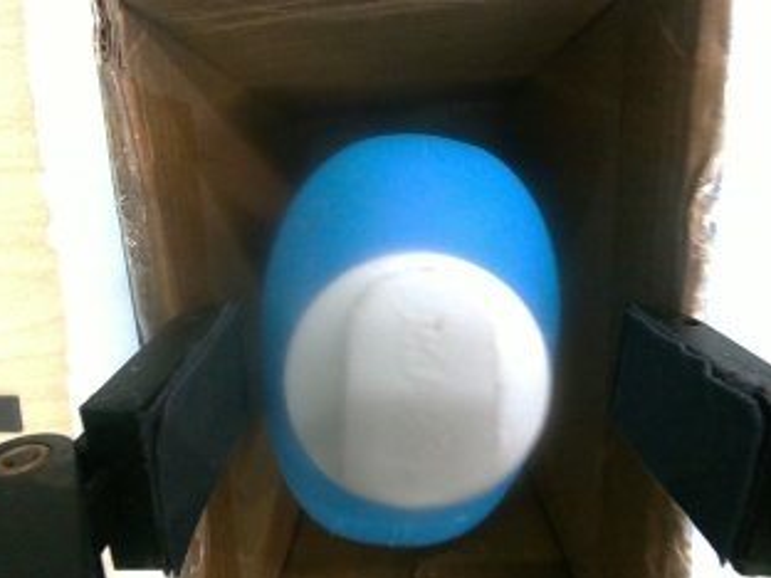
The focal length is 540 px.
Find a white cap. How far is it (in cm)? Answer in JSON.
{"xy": [416, 361], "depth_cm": 5.8}
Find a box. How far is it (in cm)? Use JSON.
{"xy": [574, 82], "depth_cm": 13.4}
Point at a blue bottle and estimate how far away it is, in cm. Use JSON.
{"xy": [408, 290], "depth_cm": 5.7}
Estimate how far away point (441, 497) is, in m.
0.063
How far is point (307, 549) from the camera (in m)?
0.171
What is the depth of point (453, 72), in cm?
16.3
